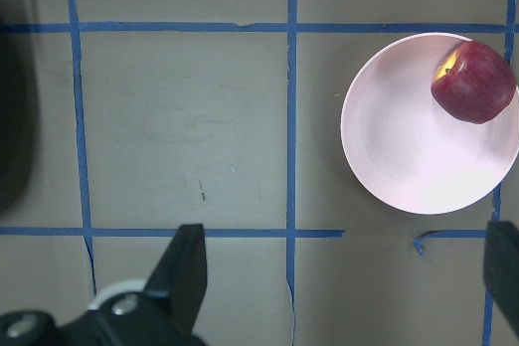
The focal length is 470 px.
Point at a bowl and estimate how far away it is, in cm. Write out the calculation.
Pixel: (425, 161)
Edges: (367, 62), (492, 189)
Apparent span = √((492 - 367)² + (189 - 62)²) = 178 px
Actual span ≈ 19.6 cm
Depth = focal length × actual span / apparent span = 470 × 19.6 / 178 = 51.8 cm
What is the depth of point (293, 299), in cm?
55.8
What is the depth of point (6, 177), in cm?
53.2
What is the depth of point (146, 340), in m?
0.086
